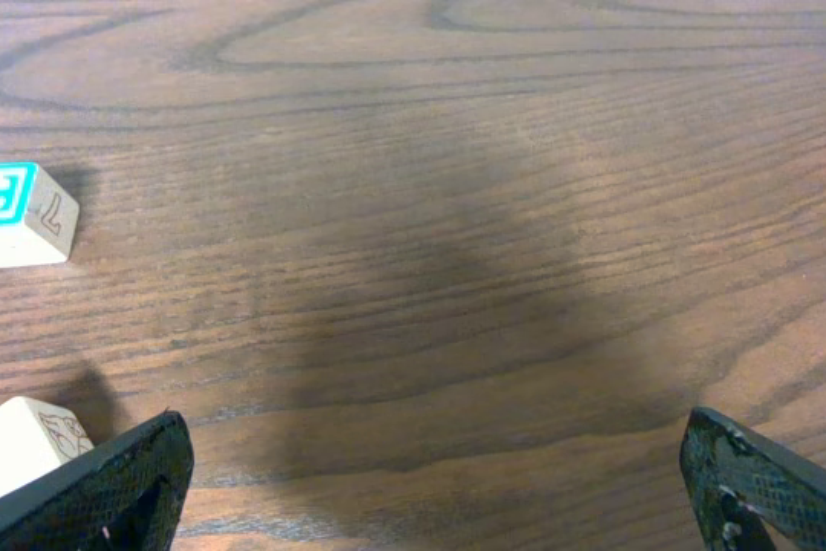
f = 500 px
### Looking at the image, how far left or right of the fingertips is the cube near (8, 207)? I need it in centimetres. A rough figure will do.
16 centimetres left

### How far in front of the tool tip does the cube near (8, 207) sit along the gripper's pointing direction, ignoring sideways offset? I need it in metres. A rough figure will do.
0.10 metres

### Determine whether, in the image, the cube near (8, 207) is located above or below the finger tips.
above

